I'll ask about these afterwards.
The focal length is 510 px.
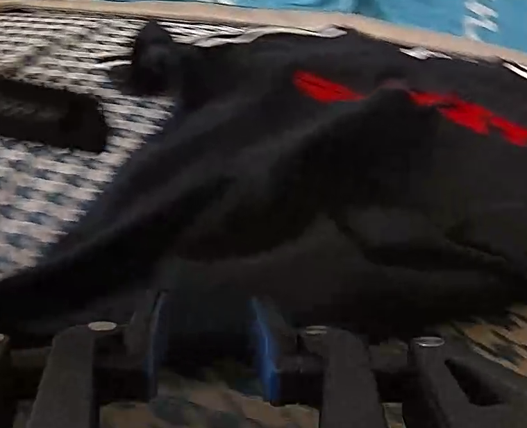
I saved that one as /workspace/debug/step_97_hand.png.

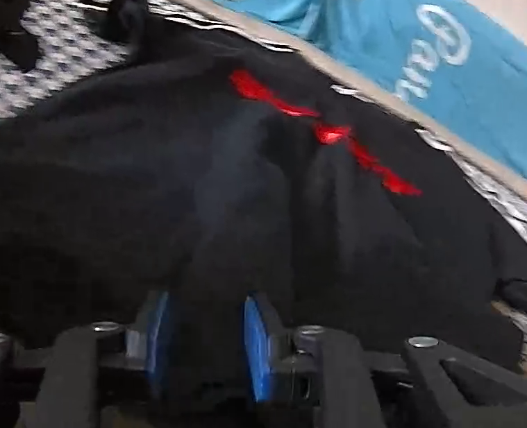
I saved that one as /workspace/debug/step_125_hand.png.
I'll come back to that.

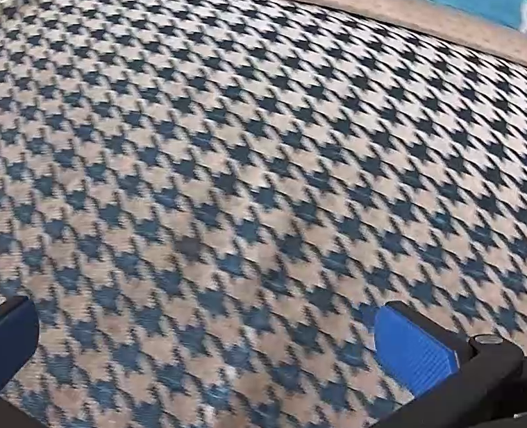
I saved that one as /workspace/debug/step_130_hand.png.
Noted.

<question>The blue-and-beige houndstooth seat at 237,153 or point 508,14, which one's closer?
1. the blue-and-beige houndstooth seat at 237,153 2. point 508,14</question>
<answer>1.</answer>
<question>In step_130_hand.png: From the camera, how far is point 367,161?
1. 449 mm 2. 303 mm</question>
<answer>2.</answer>
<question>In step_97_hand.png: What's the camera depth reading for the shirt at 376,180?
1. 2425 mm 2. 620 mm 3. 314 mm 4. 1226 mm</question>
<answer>3.</answer>
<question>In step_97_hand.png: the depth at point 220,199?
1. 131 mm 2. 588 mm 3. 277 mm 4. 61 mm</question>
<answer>3.</answer>
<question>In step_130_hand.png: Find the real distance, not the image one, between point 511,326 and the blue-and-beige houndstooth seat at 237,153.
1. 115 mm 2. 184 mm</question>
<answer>2.</answer>
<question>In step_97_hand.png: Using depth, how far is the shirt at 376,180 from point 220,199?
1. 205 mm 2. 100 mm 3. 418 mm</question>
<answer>2.</answer>
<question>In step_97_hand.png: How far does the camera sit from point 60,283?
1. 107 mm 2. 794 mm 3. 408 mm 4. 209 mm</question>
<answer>4.</answer>
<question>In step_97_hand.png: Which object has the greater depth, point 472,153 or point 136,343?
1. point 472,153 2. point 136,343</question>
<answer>1.</answer>
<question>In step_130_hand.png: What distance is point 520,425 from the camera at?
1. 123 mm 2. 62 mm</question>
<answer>2.</answer>
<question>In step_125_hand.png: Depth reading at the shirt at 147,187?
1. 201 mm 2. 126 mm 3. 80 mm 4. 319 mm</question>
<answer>4.</answer>
